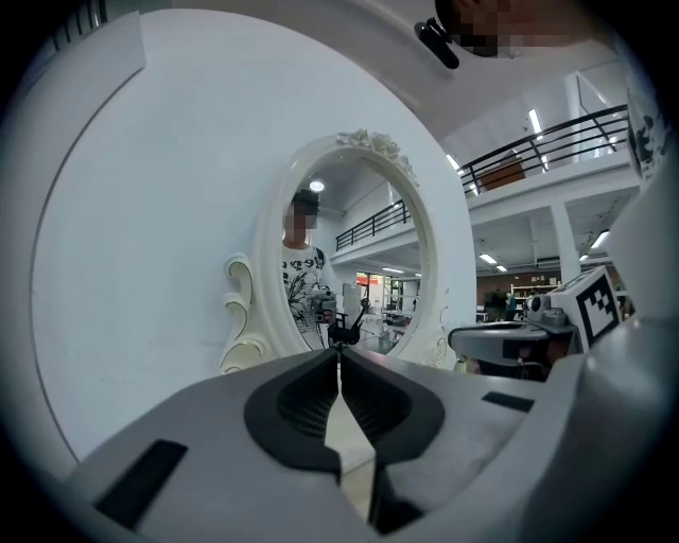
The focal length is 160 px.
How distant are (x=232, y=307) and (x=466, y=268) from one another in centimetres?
98.7

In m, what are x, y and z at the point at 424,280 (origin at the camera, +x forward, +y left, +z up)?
(0.506, -0.289, -0.030)

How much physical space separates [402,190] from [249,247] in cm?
49.9

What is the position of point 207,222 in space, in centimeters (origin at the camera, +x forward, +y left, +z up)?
(24.8, 25.2, 9.5)

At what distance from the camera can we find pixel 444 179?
726 mm

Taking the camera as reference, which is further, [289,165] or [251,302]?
[289,165]

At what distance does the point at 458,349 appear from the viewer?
141mm

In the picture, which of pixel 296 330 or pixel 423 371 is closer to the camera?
pixel 423 371

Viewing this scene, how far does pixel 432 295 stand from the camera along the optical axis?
0.476 metres

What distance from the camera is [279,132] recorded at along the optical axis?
1.009 feet

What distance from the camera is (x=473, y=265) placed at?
0.847 metres

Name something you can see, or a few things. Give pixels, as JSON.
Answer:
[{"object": "mirror", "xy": [354, 265]}]

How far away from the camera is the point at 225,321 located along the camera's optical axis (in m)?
0.258

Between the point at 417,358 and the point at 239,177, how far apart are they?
649mm

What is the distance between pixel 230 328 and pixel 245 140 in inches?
15.97

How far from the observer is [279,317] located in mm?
250

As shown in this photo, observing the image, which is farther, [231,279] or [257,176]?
[257,176]

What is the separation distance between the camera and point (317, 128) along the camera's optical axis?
1.159ft
